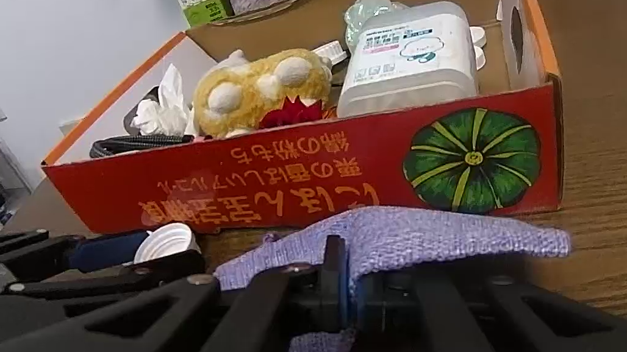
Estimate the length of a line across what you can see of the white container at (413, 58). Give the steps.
True size ≈ 6.1 cm
Edges: (348, 66), (473, 47)
Size in the image = sqrt((473 - 348)^2 + (66 - 47)^2) = 126 px
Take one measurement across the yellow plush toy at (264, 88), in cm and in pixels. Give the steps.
True size ≈ 10.1 cm
Edges: (193, 99), (330, 78)
Size in the image = sqrt((330 - 193)^2 + (99 - 78)^2) = 139 px
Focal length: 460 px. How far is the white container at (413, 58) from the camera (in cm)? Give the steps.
Depth = focal length * true size / size in the image = 460 * 6.1 / 126 = 22.3 cm
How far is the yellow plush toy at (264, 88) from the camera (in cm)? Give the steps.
Depth = focal length * true size / size in the image = 460 * 10.1 / 139 = 33.4 cm
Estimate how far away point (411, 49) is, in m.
0.214
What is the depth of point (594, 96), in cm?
25.4
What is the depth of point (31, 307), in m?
0.137
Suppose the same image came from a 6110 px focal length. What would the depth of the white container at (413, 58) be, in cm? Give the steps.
Depth = focal length * true size / size in the image = 6110 * 6.1 / 126 = 295.8 cm
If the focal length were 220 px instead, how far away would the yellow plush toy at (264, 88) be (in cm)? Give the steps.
Depth = focal length * true size / size in the image = 220 * 10.1 / 139 = 16.0 cm
